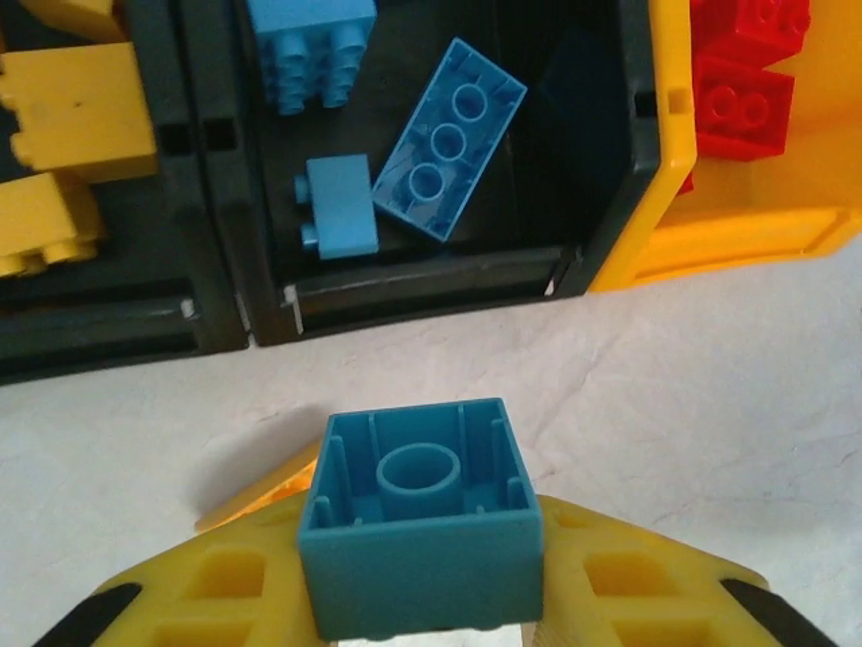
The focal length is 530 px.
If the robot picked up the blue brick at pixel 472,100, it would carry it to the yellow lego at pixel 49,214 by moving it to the left in the frame.
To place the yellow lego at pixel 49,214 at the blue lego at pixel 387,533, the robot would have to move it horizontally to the right in the image.
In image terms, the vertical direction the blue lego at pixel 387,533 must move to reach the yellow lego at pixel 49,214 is up.
